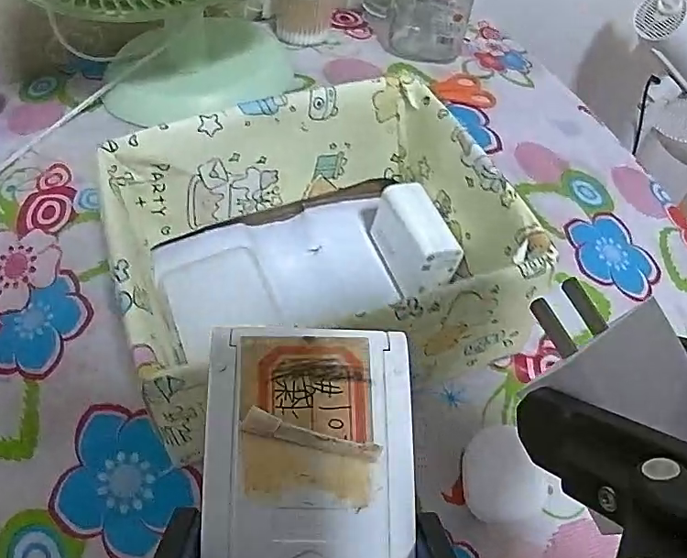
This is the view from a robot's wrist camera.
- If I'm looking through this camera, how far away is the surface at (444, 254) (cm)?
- 31.4 centimeters
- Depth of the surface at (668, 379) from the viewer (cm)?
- 11.8 centimeters
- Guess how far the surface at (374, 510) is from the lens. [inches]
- 4.1 inches
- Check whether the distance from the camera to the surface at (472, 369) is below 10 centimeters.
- No
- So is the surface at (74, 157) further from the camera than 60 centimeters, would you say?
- No
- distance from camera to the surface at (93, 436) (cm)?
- 27.8 centimeters
